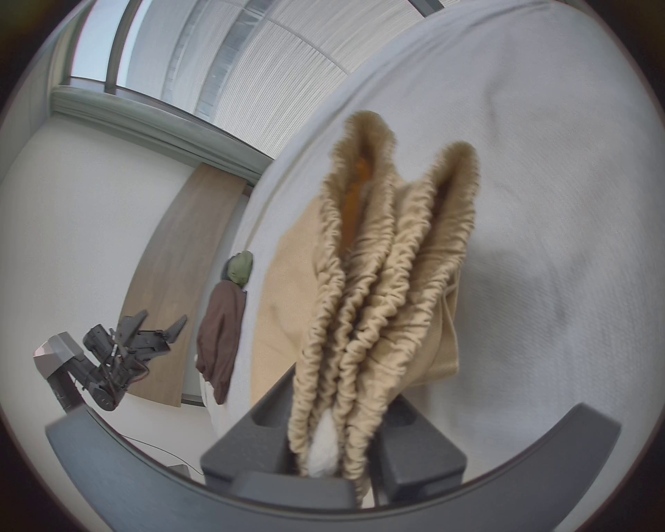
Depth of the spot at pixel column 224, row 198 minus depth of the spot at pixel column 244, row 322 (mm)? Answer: 711 millimetres
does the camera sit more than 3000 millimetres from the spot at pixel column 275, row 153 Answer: no
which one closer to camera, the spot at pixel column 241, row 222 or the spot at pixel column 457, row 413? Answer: the spot at pixel column 457, row 413
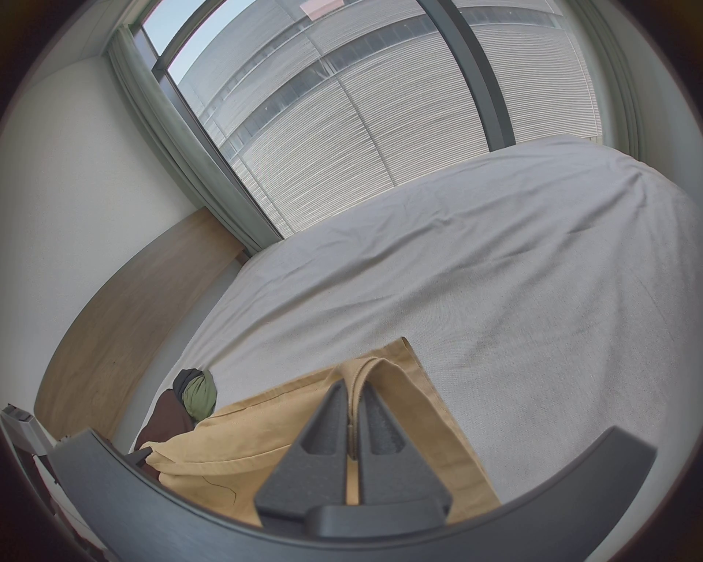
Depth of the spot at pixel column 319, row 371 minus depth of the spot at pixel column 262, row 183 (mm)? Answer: -752 millimetres
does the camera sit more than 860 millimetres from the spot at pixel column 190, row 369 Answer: no
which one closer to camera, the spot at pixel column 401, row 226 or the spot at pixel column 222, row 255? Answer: the spot at pixel column 401, row 226
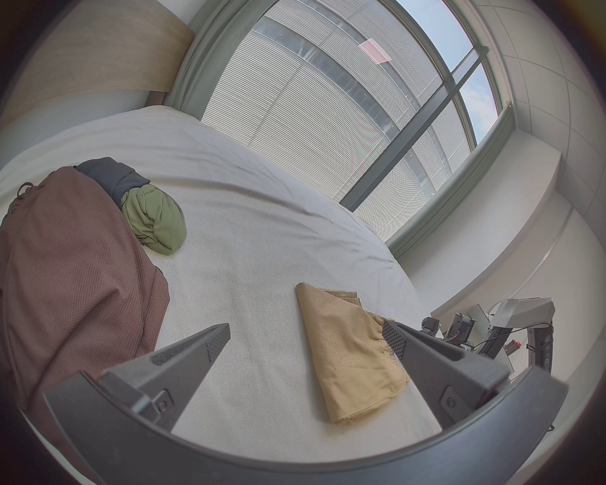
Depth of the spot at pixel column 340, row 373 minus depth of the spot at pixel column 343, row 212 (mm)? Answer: -976 millimetres
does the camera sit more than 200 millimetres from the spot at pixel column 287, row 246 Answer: yes
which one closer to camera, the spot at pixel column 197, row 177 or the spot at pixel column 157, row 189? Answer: the spot at pixel column 157, row 189
